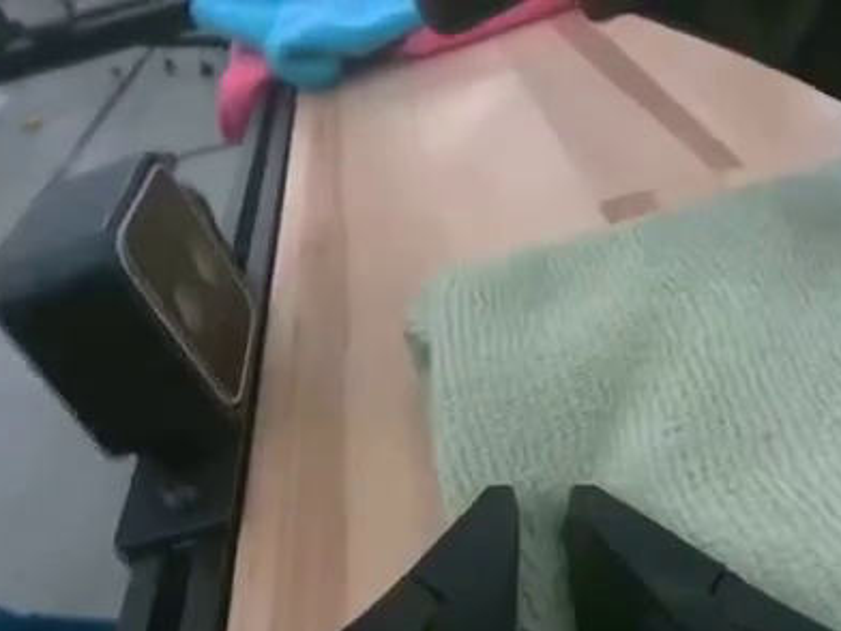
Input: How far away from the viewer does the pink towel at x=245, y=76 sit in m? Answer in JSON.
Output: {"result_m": 0.340}
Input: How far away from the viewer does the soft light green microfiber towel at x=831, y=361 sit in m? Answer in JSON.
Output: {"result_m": 0.130}
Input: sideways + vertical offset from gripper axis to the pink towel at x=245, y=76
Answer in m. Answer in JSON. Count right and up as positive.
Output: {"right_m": -0.125, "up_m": 0.081}
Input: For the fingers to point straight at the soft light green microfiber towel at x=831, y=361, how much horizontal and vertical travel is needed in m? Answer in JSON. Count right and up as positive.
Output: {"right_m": 0.056, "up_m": 0.015}
